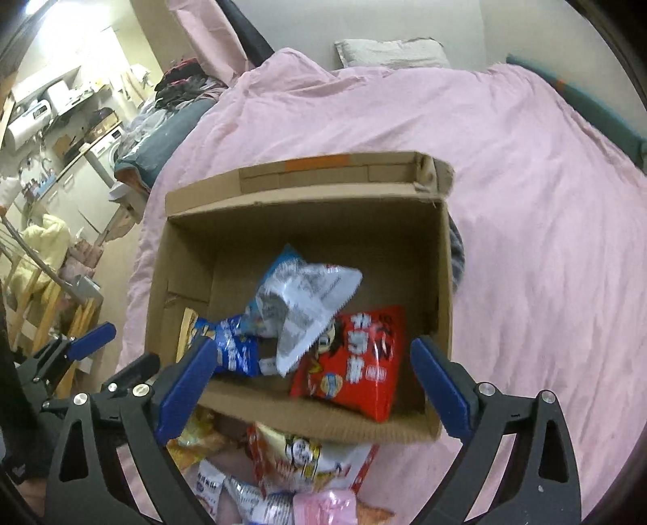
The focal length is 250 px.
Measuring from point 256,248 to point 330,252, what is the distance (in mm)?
98

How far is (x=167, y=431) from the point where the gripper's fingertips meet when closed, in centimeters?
8.8

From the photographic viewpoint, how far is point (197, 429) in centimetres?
20.3

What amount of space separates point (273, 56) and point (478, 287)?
99.3cm

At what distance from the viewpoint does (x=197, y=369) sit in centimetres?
8.7

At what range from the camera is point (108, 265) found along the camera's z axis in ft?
4.881

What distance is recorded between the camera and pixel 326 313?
0.231 m

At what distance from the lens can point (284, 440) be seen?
5.91 inches

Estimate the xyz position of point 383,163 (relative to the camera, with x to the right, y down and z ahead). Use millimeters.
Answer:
(100, -151, 324)

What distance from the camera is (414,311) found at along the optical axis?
244 mm

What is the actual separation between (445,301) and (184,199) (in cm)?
29.9

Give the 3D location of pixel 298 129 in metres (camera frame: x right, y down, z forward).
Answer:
(-0.041, -0.386, 0.611)

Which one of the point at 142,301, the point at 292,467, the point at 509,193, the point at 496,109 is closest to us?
the point at 292,467

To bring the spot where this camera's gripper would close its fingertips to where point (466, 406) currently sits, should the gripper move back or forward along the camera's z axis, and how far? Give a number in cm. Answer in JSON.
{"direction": "back", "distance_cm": 7.0}

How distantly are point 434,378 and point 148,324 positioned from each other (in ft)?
0.852

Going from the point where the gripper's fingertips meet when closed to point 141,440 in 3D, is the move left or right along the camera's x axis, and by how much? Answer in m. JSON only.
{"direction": "left", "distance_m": 0.047}

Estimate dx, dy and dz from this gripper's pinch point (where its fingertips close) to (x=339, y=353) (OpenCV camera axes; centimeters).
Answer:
(2.2, 4.0, 8.5)

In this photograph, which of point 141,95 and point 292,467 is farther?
point 141,95

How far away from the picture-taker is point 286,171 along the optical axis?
36.6 centimetres

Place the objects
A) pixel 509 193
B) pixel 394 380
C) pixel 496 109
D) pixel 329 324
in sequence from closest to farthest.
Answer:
pixel 394 380 → pixel 329 324 → pixel 509 193 → pixel 496 109

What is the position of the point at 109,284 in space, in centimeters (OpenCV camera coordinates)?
(-145.0, 10.6, 133.8)

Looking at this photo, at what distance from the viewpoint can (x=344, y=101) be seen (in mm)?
679

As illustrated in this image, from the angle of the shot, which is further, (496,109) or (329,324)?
(496,109)

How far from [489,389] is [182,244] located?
0.307 m

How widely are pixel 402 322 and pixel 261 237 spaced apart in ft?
0.584

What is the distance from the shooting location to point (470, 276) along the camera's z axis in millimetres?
268
